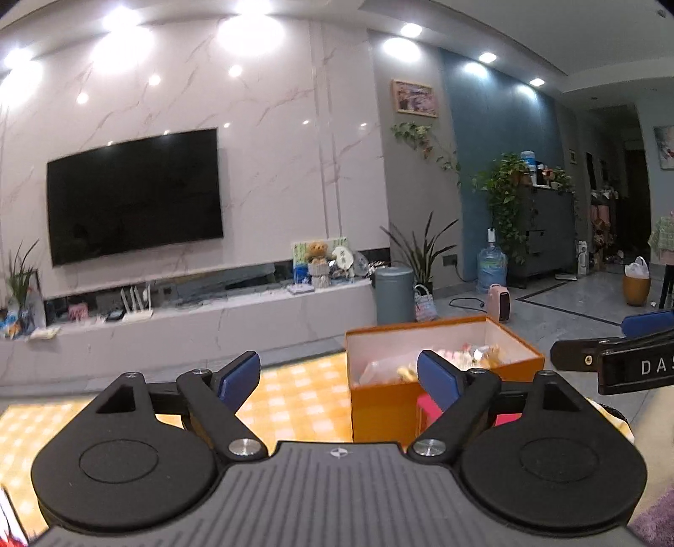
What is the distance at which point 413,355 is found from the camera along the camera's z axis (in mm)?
516

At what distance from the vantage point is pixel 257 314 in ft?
5.787

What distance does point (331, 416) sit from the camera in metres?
0.494

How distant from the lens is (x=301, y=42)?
1.816 meters

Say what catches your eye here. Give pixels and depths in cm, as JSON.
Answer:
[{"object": "orange box", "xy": [383, 412], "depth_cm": 38.4}, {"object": "yellow checked tablecloth", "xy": [294, 396], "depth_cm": 56.8}, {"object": "grey bin", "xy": [394, 288], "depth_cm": 183.0}, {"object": "low white cabinet", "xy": [210, 319], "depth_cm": 166.7}, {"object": "TV", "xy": [135, 195], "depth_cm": 152.6}]

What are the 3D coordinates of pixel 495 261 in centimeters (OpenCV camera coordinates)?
(134.3, -16.4, 245.2)

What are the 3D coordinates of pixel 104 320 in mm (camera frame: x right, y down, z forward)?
(-1409, 245, 1503)

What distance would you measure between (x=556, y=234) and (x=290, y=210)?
8.719 ft

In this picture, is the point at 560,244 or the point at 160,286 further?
the point at 560,244

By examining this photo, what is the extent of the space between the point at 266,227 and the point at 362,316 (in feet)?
2.754

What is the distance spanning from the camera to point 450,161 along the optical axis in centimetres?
241.9

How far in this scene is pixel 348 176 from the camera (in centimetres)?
212.0

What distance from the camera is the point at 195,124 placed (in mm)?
1678

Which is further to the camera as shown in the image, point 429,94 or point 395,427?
point 429,94

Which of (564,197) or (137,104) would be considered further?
(564,197)

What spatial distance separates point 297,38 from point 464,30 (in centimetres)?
157.8

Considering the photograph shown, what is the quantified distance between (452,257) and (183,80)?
2.501 metres

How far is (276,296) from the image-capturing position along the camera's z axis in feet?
6.195
